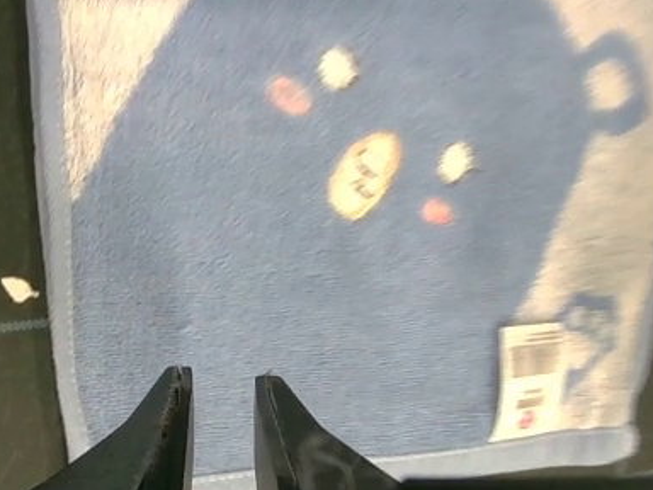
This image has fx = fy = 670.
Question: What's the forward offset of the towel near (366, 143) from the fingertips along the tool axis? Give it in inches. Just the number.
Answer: 4.5

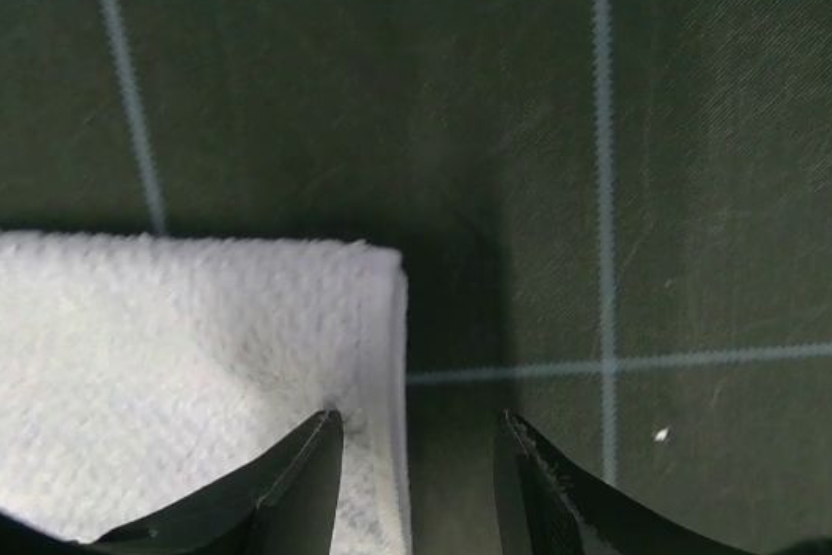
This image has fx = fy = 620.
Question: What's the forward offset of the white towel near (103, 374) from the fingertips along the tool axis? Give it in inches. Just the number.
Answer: 0.5

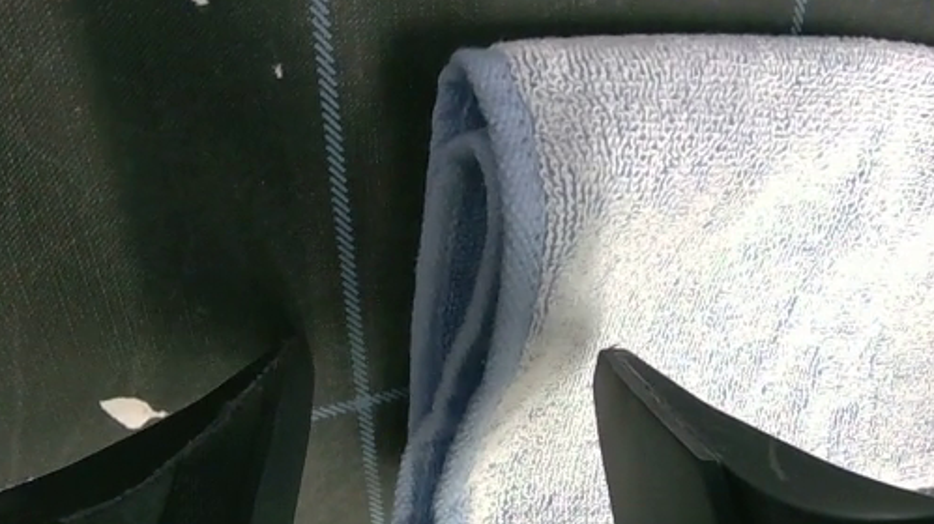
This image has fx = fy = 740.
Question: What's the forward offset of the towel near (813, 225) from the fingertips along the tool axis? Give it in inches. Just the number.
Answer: 1.2

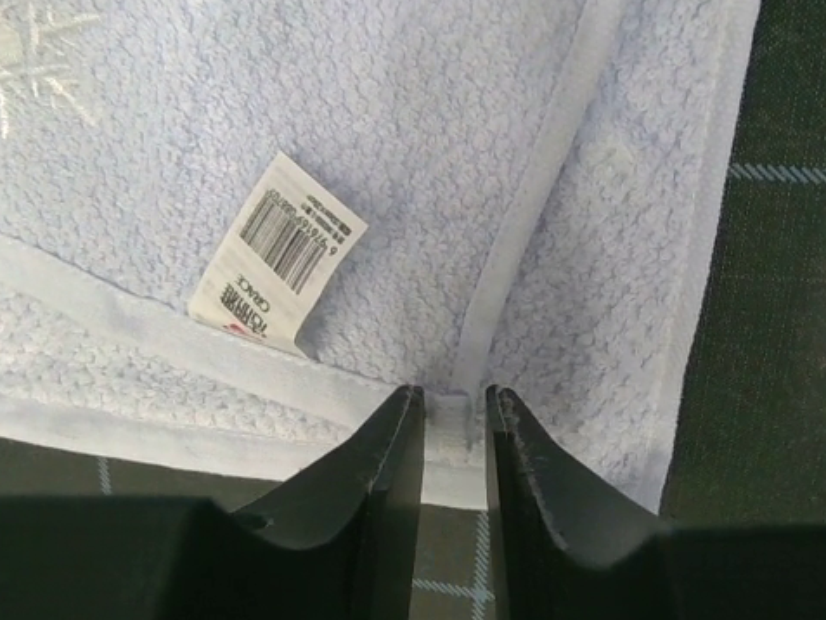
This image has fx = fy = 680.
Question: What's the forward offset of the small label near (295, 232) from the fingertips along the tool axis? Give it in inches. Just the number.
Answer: 0.8

